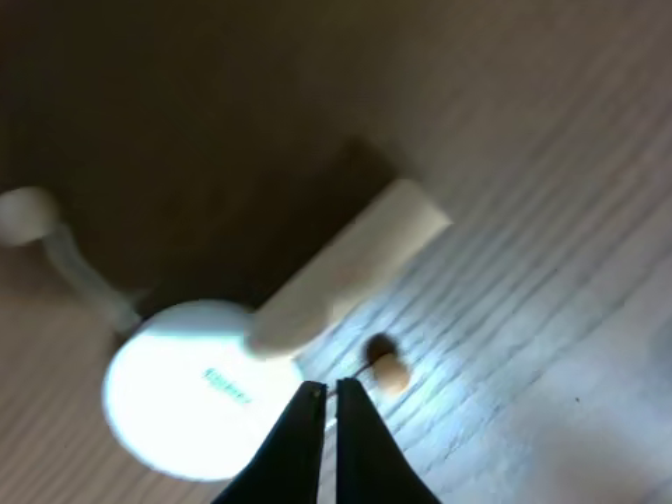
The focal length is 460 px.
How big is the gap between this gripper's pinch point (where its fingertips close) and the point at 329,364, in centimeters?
3.3

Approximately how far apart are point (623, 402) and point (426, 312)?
72 mm

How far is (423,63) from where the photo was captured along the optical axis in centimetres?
10.8

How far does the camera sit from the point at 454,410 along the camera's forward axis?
136 millimetres

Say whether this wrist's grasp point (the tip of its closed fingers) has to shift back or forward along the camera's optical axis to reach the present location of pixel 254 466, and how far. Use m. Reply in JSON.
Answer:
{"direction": "back", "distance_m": 0.031}

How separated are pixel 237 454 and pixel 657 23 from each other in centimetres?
15.3

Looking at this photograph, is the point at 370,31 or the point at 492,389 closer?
the point at 370,31

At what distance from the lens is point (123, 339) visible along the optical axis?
0.394ft

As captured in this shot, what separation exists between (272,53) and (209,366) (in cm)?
7.8

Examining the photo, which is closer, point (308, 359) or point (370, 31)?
point (370, 31)

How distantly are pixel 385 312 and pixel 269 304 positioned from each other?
1.25 inches

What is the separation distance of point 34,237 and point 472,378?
12.4 cm

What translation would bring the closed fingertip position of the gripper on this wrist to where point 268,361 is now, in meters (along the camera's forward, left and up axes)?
(0.021, 0.016, 0.006)

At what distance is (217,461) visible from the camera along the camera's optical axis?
4.86 inches

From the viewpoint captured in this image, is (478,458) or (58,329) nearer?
(58,329)

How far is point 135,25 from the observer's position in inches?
3.92

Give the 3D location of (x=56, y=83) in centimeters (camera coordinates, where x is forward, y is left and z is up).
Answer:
(10.1, 6.4, 3.8)

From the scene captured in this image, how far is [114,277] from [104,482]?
0.064 metres

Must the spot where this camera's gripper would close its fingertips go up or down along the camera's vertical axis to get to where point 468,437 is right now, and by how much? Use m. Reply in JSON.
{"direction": "down", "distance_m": 0.022}

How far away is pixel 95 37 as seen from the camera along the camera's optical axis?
3.91 inches

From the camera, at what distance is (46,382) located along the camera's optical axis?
12.2 cm

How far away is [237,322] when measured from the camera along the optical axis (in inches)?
4.53

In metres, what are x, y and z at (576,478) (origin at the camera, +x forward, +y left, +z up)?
(0.148, -0.078, -0.073)

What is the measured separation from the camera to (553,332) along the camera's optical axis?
0.431ft

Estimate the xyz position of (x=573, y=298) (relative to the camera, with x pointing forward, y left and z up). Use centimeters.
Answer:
(12.9, -6.7, -1.3)
